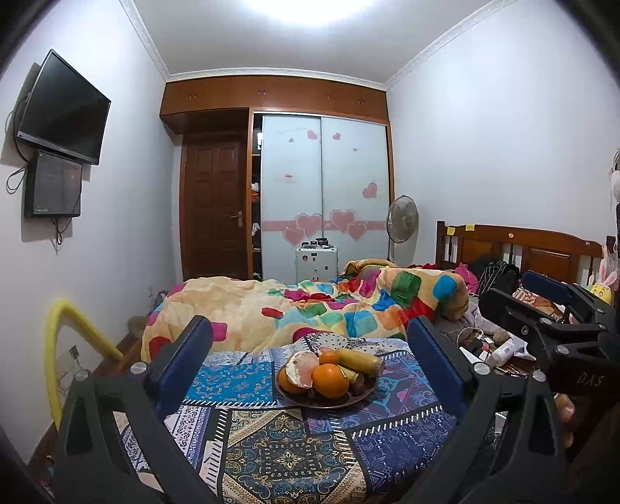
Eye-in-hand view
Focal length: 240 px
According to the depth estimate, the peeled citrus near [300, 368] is 0.36 metres from the camera.
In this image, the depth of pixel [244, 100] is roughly 2.03 metres.
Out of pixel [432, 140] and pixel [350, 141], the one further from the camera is pixel [350, 141].
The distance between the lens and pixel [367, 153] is 2.38 metres.
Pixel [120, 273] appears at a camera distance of 1.36 metres.
